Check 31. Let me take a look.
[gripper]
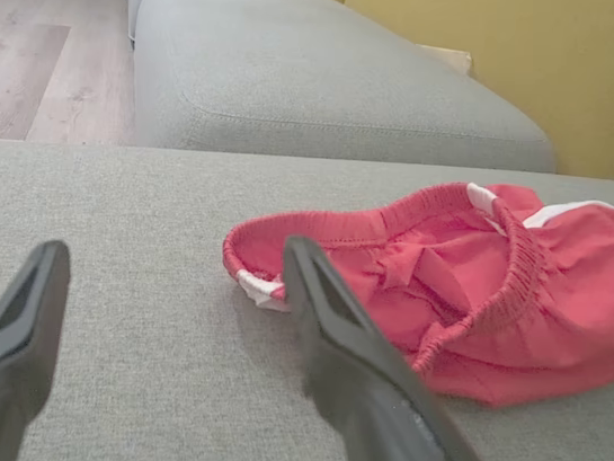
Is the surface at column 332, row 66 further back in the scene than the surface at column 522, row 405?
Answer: yep
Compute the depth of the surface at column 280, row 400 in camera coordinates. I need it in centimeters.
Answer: Roughly 25 cm from the viewpoint.
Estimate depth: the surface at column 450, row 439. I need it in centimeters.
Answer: About 7 cm from the camera.
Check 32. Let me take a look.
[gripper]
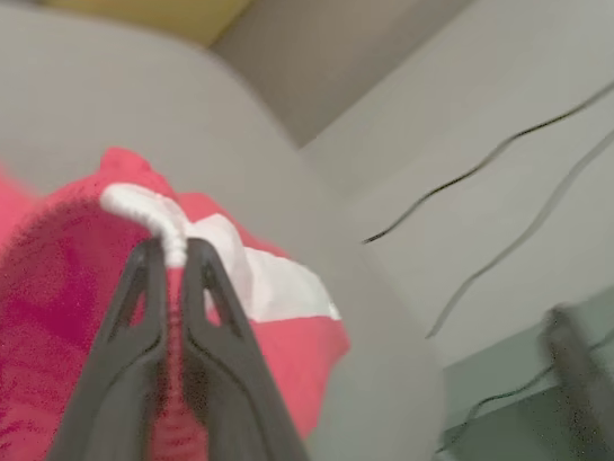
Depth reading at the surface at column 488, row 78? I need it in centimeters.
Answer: 103 cm, roughly.
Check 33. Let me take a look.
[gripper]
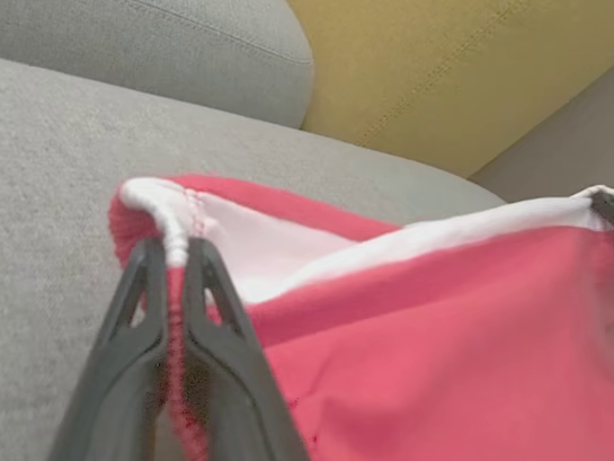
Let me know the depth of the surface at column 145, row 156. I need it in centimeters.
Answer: Approximately 20 cm.
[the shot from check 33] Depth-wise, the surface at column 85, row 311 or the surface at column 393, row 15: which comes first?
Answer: The surface at column 85, row 311 is the nearer one.
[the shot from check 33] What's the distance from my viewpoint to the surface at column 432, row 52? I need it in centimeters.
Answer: Maybe 62 cm.
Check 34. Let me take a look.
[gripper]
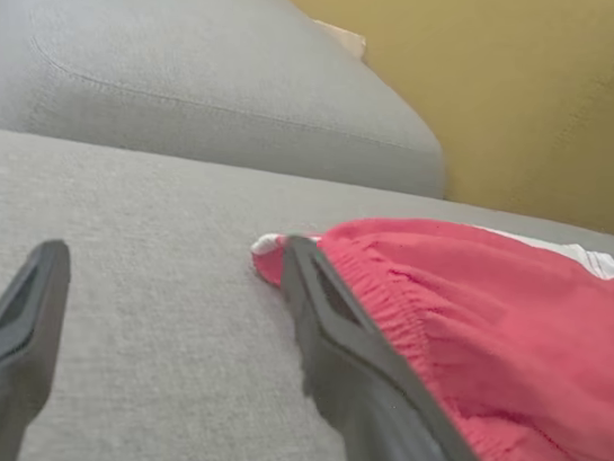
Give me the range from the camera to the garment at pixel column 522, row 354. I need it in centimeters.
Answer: Approximately 24 cm.
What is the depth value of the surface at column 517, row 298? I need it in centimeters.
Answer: I'd estimate 30 cm.
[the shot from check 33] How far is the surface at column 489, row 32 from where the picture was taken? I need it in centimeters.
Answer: Roughly 60 cm from the viewpoint.
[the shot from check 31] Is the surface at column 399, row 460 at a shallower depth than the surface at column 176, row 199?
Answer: yep
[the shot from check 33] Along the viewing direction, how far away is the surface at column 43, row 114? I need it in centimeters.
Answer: I'd say 18 cm.
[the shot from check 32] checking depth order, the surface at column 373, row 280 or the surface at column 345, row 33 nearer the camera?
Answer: Should be the surface at column 373, row 280.
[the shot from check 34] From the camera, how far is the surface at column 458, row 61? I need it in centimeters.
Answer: Close to 83 cm.
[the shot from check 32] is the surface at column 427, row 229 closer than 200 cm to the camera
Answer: yep
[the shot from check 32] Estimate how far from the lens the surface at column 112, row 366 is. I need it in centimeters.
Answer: 7 cm from the camera.
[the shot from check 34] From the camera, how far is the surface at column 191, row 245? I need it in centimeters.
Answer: Roughly 26 cm from the viewpoint.
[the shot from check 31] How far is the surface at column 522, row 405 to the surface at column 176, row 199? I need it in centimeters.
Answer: Around 24 cm, point to point.
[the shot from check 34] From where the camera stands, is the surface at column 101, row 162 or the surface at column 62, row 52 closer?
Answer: The surface at column 101, row 162 is the nearer one.
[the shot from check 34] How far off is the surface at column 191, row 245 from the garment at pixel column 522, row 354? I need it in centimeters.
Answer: ~14 cm
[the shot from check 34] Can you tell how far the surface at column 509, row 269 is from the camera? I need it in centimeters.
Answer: Looks like 30 cm.
